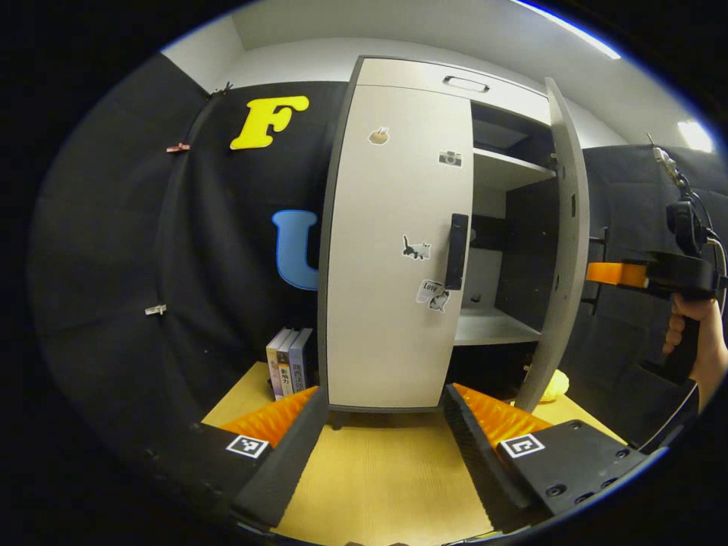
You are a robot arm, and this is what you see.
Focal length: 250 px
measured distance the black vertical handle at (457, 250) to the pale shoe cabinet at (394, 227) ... 11.1 centimetres
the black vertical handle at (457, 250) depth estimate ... 36.2 centimetres
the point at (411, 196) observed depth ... 38.8 centimetres
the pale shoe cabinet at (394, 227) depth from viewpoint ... 39.8 centimetres
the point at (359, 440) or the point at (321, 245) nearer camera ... the point at (321, 245)
